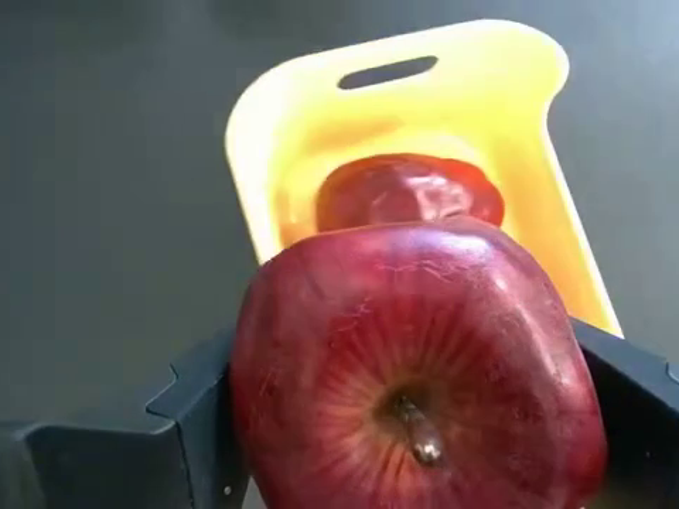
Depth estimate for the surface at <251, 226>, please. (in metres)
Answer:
0.192 metres
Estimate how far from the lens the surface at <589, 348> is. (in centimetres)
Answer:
7.7 centimetres
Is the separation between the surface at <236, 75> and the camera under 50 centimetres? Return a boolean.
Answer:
true
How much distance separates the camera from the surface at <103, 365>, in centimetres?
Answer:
23.9 centimetres
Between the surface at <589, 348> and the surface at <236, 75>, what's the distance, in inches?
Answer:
9.9 inches
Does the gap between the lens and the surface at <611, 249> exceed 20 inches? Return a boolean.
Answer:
false
